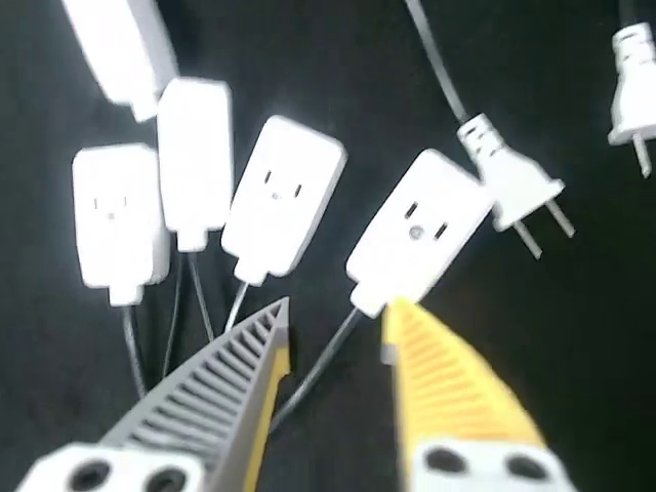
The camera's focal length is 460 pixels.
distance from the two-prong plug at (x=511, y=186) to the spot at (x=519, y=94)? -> Around 0.036 m.
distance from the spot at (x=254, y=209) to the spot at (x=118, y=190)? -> Around 0.051 m.
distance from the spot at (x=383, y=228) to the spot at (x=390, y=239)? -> Around 0.004 m.
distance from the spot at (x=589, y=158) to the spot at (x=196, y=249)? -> Around 0.147 m.
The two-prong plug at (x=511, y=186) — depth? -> Around 0.163 m.
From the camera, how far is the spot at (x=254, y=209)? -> Around 0.166 m.
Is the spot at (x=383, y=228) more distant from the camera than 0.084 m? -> Yes.
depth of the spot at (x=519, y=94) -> Around 0.172 m.
